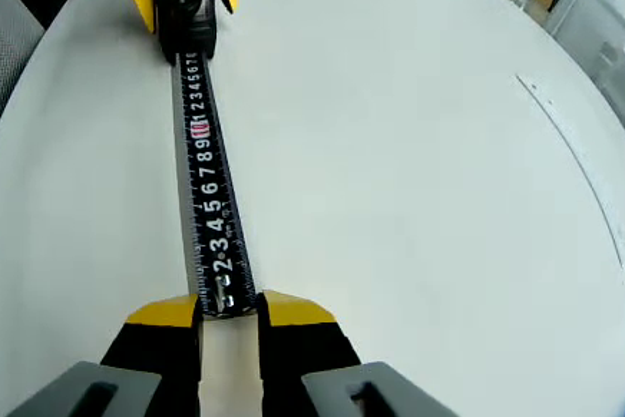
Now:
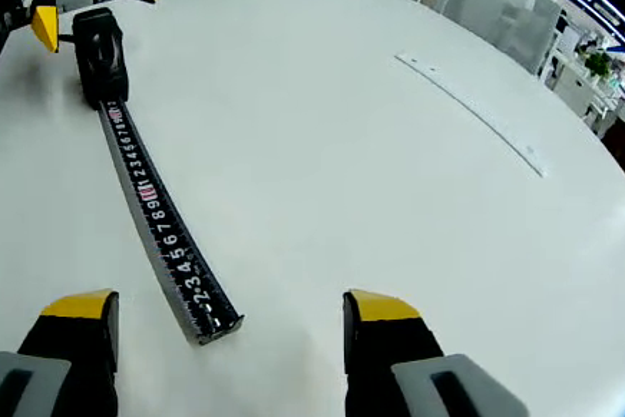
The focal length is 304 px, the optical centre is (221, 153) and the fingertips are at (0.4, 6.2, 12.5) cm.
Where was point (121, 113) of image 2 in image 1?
[198, 69]
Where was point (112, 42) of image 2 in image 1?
out of view
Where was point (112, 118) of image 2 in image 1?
[186, 71]
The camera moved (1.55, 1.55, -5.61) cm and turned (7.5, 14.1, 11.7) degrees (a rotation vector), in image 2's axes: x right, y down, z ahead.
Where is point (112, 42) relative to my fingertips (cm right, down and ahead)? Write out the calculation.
Same point in image 1: out of view, so can't triangulate
Estimated depth ≈ 26.4 cm
Right of the camera ≈ -10.4 cm
Down from the camera ≈ -10.6 cm
From the fingertips = (right, down, depth) - fingertips = (-10.4, -10.6, 26.4) - (0.4, 6.2, 12.5) = (-10.8, -16.8, 13.9) cm
Is that point where the fingertips would close? no
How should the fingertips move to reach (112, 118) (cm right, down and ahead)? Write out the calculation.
Same point in image 1: (186, 71)
Lens distortion: too large to triangulate
Estimated depth ≈ 25.4 cm
Right of the camera ≈ -9.6 cm
Down from the camera ≈ -3.1 cm
From the fingertips = (right, down, depth) - fingertips = (-9.6, -3.1, 25.4) - (0.4, 6.2, 12.5) = (-10.0, -9.3, 12.9) cm
Is that point where the fingertips would close? no
